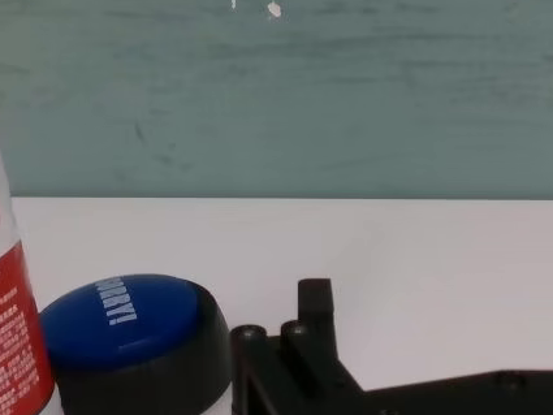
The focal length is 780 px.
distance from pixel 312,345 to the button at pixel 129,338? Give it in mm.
167
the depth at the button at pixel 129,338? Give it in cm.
29.3
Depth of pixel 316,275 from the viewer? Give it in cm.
41.2
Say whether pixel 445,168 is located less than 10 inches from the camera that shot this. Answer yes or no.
no
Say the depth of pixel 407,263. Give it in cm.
41.4
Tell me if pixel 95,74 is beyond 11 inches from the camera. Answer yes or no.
yes
